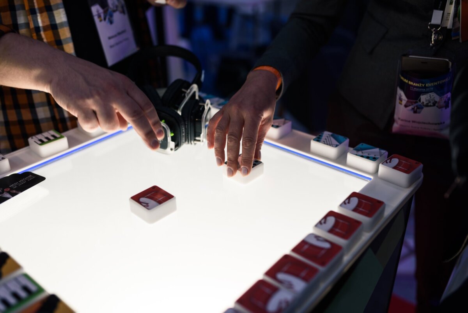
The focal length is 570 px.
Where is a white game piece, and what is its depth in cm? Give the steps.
Pixel: (292, 274)
Endpoints: (265, 272), (318, 277)
Size in pixels = sqrt((318 - 265)**2 + (277 - 272)**2) = 53 px
Physical size ~ 6.8 cm
Distance = focal length * physical size / size in pixels = 570 * 6.8 / 53 = 73.1 cm
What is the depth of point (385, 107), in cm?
109.6
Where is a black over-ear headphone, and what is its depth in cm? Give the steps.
Pixel: (174, 97)
Endpoints: (151, 47), (196, 141)
Size in pixels = sqrt((196 - 151)**2 + (141 - 47)**2) = 104 px
Physical size ~ 18.5 cm
Distance = focal length * physical size / size in pixels = 570 * 18.5 / 104 = 101.4 cm
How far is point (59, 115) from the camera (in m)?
1.171
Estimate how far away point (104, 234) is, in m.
0.833
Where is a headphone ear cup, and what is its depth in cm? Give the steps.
Pixel: (189, 119)
Endpoints: (189, 143), (190, 99)
Size in pixels = sqrt((190 - 189)**2 + (143 - 99)**2) = 44 px
Physical size ~ 7.6 cm
Distance = focal length * physical size / size in pixels = 570 * 7.6 / 44 = 98.5 cm
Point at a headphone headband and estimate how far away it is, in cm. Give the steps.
Pixel: (165, 53)
Endpoints: (133, 58), (201, 65)
Size in pixels = sqrt((201 - 133)**2 + (65 - 58)**2) = 68 px
Physical size ~ 13.3 cm
Distance = focal length * physical size / size in pixels = 570 * 13.3 / 68 = 111.5 cm
